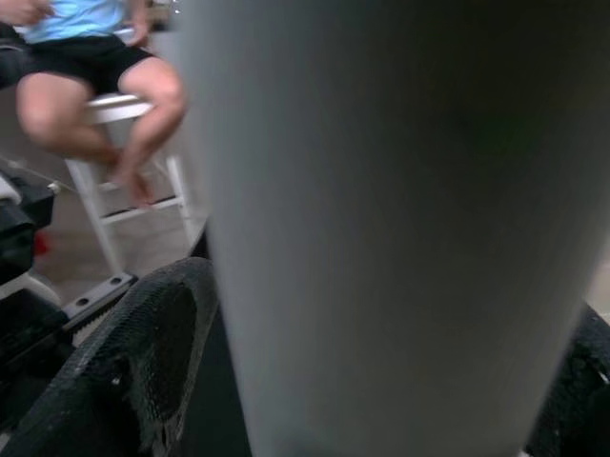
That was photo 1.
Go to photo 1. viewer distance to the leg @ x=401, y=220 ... 0.057 m
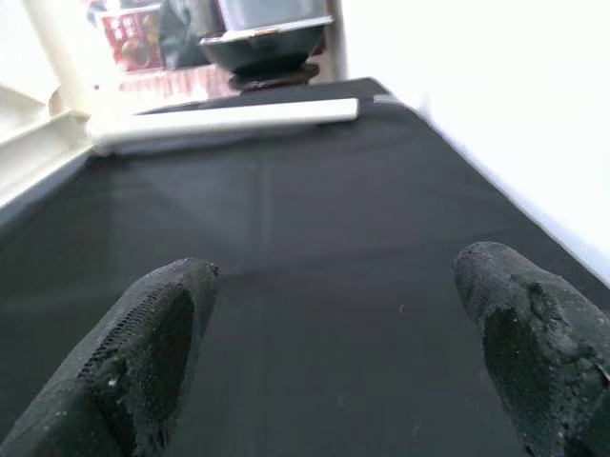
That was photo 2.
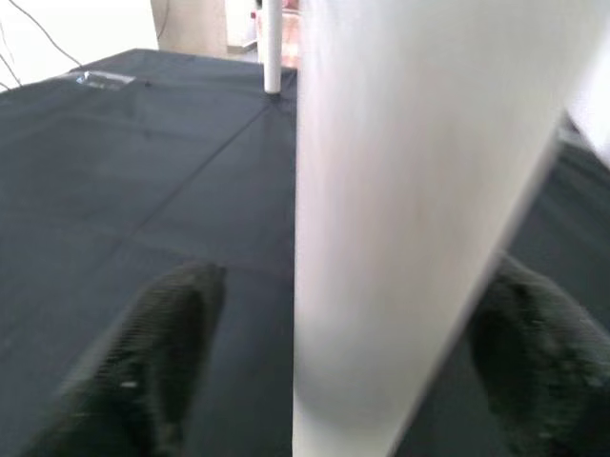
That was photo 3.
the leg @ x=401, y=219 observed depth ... 0.059 m
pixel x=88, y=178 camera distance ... 0.429 m
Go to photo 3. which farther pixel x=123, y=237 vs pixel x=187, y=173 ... pixel x=187, y=173
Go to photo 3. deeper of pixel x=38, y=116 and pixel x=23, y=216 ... pixel x=38, y=116
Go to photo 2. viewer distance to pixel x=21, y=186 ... 0.417 m
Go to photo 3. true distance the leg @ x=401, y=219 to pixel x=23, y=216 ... 0.418 m
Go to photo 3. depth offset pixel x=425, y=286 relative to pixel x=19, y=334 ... -0.198 m
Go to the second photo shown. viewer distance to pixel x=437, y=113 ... 0.531 m
